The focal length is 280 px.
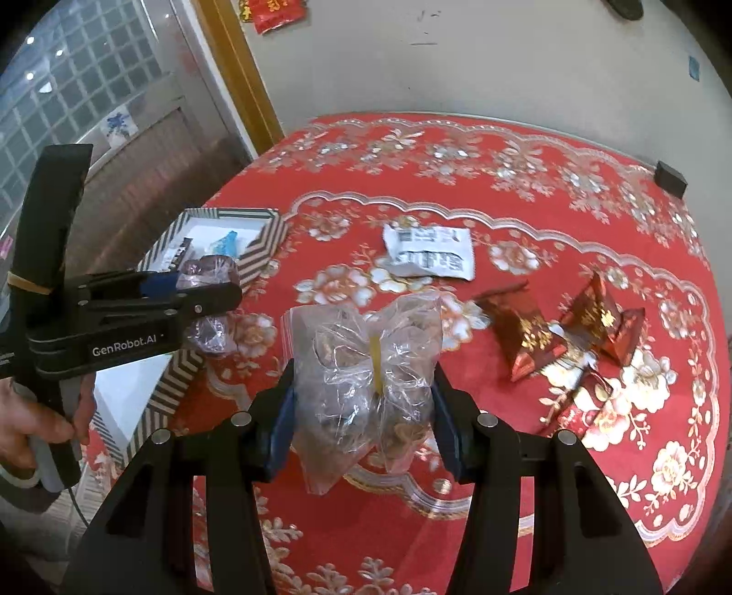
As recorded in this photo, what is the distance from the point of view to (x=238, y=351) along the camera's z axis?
0.245 metres

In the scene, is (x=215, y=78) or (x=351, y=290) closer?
(x=351, y=290)

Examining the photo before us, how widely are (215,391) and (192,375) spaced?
0.034m

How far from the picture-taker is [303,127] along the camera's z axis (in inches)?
22.87

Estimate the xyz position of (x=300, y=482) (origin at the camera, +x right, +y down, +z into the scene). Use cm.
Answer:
(-4.5, 13.2, 16.9)

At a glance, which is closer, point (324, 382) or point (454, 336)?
point (324, 382)

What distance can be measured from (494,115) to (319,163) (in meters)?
0.368

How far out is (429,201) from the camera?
0.308 m

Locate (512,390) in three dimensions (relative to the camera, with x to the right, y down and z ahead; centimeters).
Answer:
(10.8, 6.5, 17.4)

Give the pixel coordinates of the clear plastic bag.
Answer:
(366,367)

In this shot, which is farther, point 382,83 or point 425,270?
point 382,83

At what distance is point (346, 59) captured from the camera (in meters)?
0.460

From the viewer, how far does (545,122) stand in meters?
0.384

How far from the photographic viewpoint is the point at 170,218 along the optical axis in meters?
0.571

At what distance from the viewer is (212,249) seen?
12.21 inches

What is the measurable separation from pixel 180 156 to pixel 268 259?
0.521 meters

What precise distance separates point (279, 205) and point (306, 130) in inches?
12.44

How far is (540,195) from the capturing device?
0.915 feet
